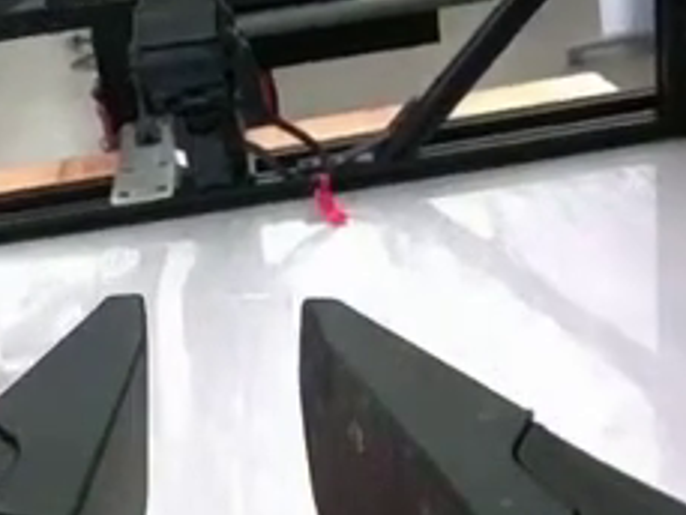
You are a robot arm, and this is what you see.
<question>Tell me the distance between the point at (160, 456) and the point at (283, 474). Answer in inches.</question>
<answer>The estimated distance from the point at (283, 474) to the point at (160, 456) is 2.6 inches.</answer>
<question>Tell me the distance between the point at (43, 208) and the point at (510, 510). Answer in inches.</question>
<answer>The estimated distance from the point at (510, 510) to the point at (43, 208) is 29.4 inches.</answer>
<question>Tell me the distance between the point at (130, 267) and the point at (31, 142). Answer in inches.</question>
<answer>The estimated distance from the point at (31, 142) to the point at (130, 267) is 108.6 inches.</answer>
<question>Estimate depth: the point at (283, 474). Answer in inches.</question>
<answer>In this image, the depth of the point at (283, 474) is roughly 18.8 inches.</answer>
